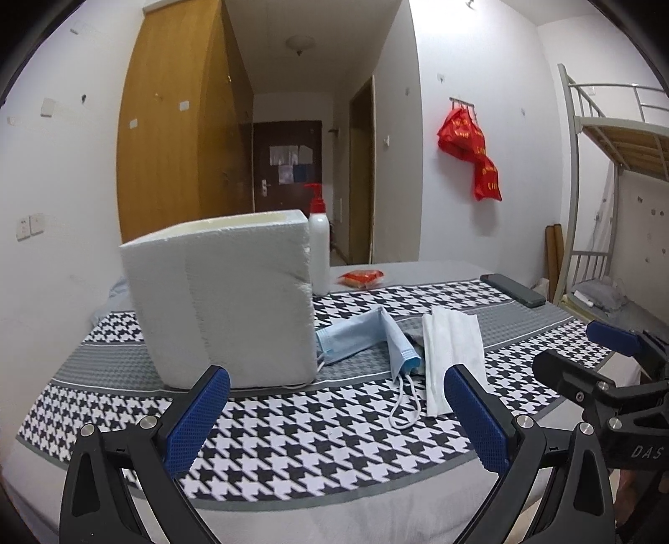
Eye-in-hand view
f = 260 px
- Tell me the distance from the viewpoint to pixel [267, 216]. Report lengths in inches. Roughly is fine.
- About 13 inches.
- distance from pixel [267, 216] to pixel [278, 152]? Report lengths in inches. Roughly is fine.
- I get 146 inches.
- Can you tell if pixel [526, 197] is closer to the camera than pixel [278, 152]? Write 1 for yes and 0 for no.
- 1
